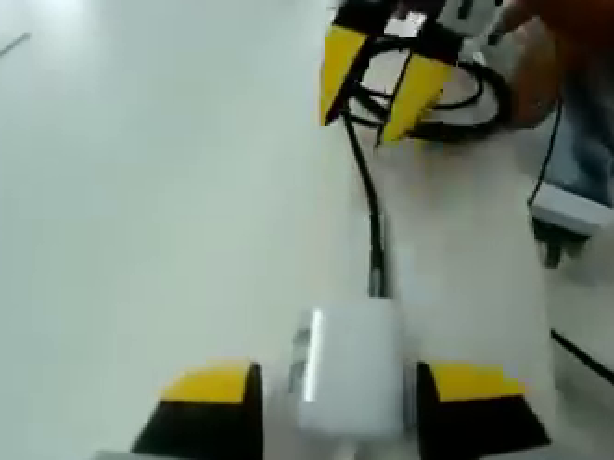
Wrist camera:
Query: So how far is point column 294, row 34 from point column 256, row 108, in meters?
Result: about 0.137 m
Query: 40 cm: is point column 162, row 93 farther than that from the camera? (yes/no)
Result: no
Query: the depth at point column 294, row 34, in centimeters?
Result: about 34.6 cm
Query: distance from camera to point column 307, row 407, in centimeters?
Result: about 9.6 cm
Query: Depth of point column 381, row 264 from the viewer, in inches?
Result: about 6.7 in
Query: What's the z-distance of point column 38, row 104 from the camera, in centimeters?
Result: about 26.8 cm
